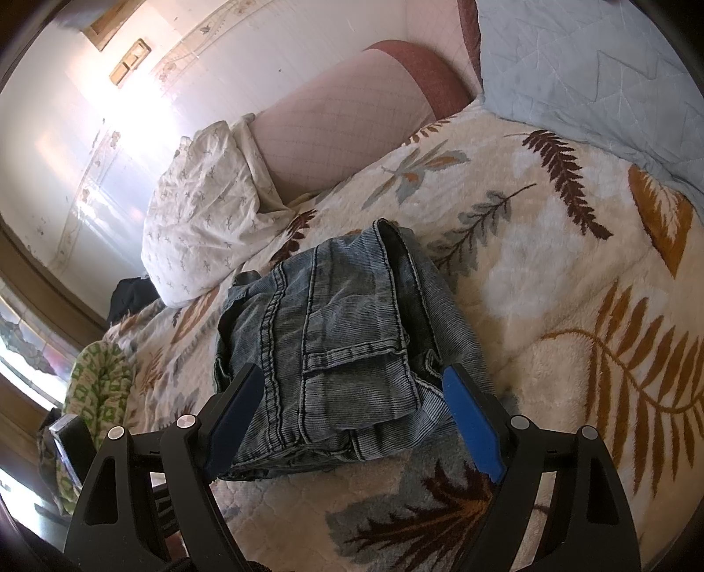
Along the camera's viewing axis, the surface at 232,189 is 45.6 centimetres out.
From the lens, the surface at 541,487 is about 9.2 centimetres away.
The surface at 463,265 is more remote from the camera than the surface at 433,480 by 8.6 centimetres.
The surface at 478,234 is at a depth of 22.6 centimetres.
